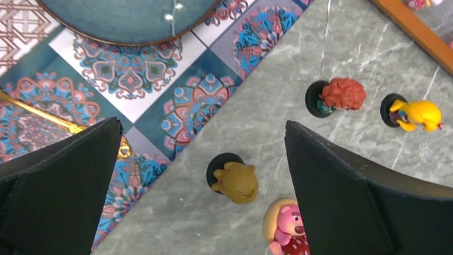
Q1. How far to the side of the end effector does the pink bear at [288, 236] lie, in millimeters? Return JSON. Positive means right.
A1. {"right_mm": 86}

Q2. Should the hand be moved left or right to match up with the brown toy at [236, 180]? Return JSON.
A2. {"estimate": "right"}

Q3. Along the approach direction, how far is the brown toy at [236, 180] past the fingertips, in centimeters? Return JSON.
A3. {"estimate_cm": 3.2}

